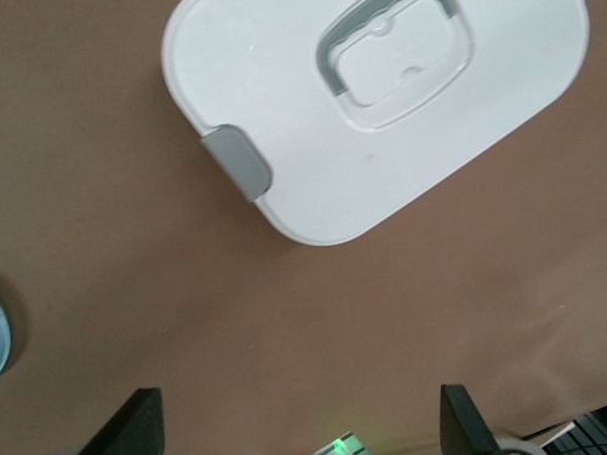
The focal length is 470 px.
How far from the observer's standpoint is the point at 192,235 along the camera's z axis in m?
0.562

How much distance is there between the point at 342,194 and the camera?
1.327ft

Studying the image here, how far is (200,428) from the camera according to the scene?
658mm

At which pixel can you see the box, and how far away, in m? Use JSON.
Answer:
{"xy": [307, 163], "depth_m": 0.392}

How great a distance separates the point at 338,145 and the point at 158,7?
24.9 centimetres

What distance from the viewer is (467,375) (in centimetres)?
69.7

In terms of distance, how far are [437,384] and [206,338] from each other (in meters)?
0.348

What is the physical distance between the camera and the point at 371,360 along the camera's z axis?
661 mm

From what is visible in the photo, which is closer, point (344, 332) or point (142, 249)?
point (142, 249)

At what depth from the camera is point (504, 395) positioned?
0.722 m

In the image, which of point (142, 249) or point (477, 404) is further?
point (477, 404)

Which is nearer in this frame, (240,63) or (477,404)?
(240,63)

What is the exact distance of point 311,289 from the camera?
60.9cm

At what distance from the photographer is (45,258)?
54.7 cm

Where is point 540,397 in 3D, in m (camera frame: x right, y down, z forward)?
(0.384, 0.275, 0.736)

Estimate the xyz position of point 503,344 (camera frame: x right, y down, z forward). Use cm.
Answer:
(30.0, 17.5, 68.7)

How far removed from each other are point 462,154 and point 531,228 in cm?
28.7

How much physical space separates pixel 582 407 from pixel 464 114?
24.92 inches
